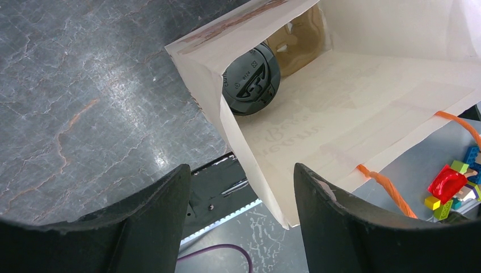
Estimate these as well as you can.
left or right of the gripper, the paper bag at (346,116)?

I'd say right.

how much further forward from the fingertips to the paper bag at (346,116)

0.077 m.

